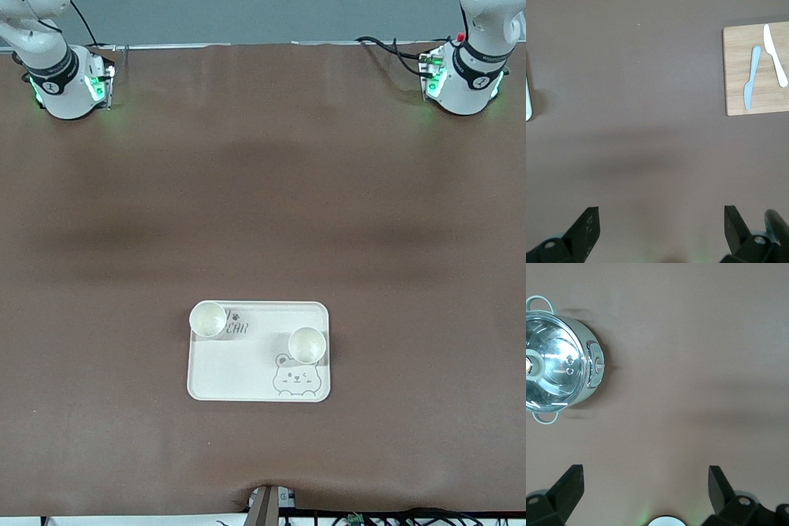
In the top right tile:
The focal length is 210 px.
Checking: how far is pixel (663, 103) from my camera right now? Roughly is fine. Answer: That's 61 centimetres.
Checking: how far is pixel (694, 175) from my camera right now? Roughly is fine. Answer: That's 64 centimetres.
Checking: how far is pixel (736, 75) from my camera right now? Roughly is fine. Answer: That's 57 centimetres.
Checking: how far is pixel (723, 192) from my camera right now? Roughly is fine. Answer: That's 64 centimetres.
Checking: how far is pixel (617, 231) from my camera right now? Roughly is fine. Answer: That's 69 centimetres.
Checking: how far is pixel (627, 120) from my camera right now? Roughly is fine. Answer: That's 63 centimetres.
